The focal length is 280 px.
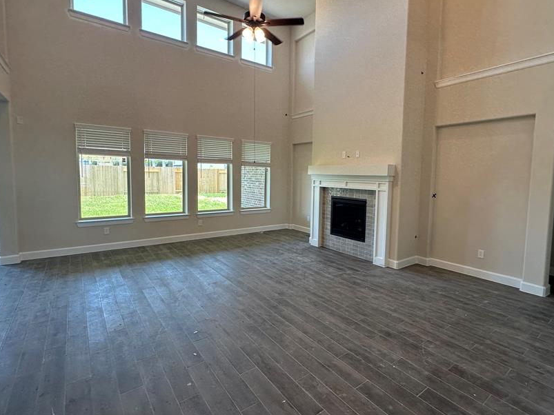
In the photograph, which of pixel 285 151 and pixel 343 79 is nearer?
pixel 343 79

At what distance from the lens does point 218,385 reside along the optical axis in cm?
203

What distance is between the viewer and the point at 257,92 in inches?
270

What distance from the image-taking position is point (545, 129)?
11.0 feet

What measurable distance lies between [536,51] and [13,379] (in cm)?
612

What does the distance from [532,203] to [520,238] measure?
1.68 feet

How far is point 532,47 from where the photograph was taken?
11.3 feet

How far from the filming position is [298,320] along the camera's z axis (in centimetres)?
291

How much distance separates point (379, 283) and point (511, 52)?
3541 millimetres

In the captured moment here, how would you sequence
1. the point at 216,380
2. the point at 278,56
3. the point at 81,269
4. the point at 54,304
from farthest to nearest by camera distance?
the point at 278,56, the point at 81,269, the point at 54,304, the point at 216,380

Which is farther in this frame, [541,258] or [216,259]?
[216,259]

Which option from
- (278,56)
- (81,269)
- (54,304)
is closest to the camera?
(54,304)

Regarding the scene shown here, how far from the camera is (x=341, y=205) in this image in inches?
212

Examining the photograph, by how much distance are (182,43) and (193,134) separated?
1845mm

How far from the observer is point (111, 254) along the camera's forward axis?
513 cm

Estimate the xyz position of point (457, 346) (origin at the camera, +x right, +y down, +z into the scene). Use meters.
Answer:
(1.55, 1.19, 2.47)

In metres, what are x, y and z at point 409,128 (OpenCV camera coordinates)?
(2.08, -1.25, 4.36)

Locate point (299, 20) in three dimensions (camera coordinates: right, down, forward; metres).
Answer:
(0.31, -2.62, 3.85)

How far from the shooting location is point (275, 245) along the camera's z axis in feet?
19.3

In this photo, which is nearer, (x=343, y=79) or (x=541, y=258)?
(x=541, y=258)

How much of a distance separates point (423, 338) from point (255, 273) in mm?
2336

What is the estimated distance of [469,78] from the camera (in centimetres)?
402

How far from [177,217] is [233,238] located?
1.29 metres
